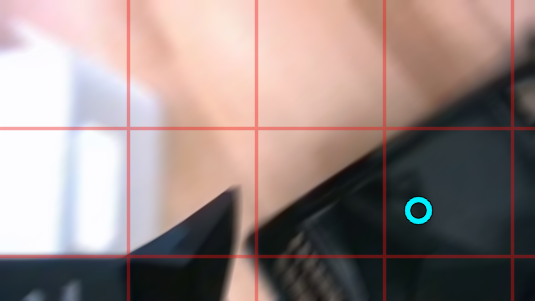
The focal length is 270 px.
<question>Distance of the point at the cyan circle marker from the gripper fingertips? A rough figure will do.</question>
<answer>84 millimeters</answer>
